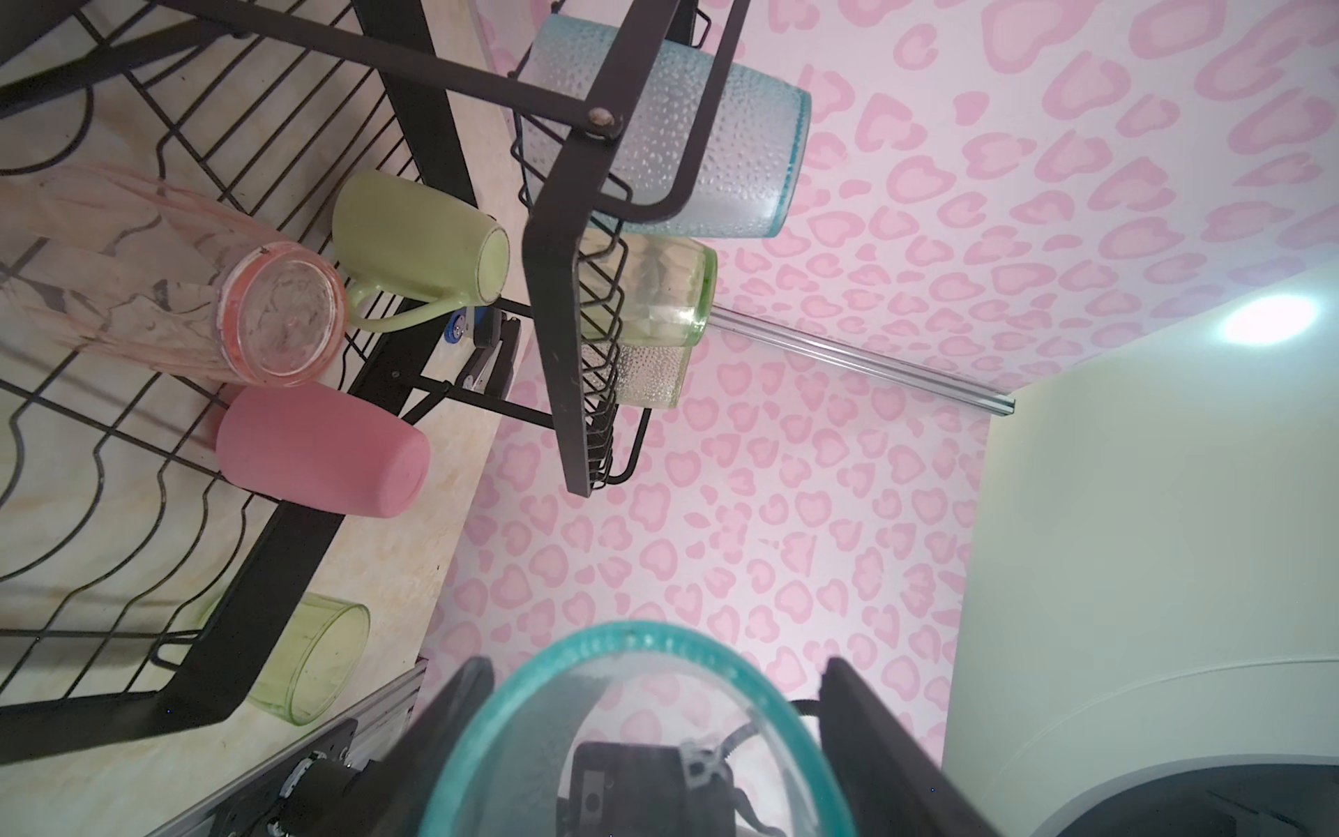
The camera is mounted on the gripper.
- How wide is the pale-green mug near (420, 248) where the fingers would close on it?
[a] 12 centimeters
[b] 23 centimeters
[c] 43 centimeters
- a
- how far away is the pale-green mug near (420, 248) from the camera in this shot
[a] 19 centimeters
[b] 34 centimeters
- b
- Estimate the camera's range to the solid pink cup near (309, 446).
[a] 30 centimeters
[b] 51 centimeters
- a
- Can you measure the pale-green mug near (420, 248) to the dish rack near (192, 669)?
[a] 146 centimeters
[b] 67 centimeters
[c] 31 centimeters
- c
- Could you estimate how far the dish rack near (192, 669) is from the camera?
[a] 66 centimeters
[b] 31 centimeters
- b
